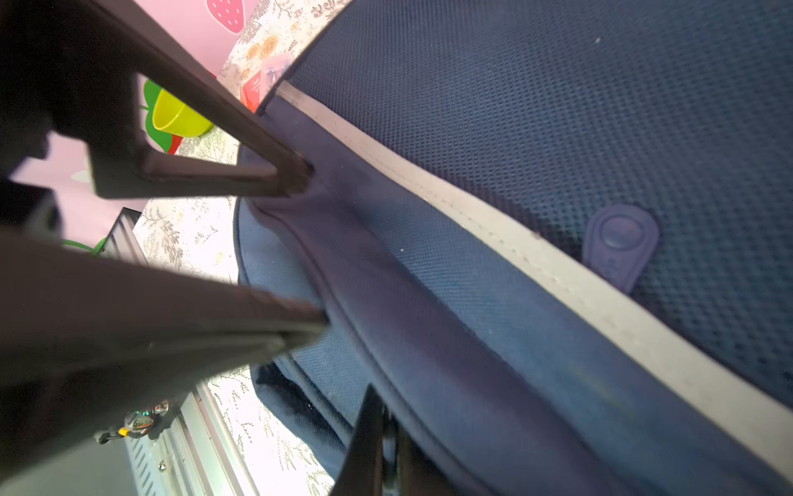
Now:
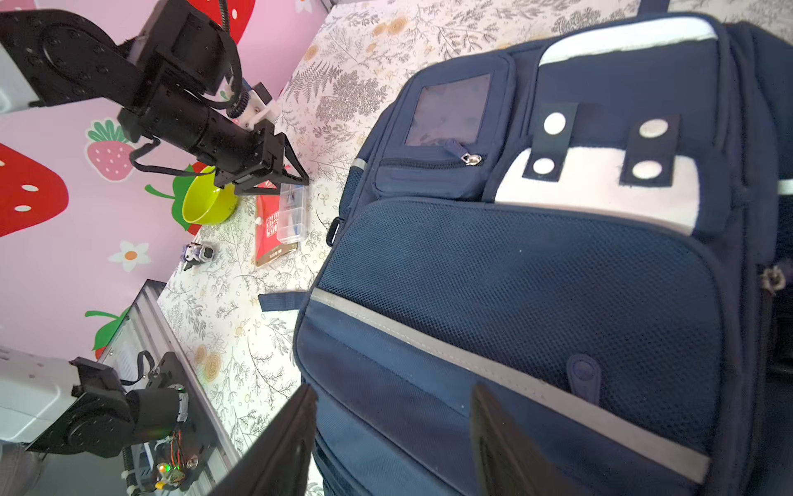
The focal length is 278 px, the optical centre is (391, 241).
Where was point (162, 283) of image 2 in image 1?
[139, 212]
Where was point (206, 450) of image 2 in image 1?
[178, 393]
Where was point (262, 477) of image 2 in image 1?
on the gripper
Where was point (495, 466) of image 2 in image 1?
on the gripper
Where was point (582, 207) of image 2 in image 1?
out of view
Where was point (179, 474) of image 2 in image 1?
[145, 420]
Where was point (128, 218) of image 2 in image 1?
hidden
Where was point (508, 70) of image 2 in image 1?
out of view
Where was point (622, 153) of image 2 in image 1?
out of view
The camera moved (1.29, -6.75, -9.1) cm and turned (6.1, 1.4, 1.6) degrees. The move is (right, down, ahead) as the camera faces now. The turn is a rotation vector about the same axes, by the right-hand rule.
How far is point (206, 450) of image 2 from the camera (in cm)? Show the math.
Match in image 1: (178, 393)
Lens distortion: small, but non-square pixels can throw off triangulation
Depth ~ 36.4 cm
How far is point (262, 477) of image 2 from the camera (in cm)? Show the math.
Match in image 1: it moves with the camera, so can't triangulate
Depth ~ 6.0 cm
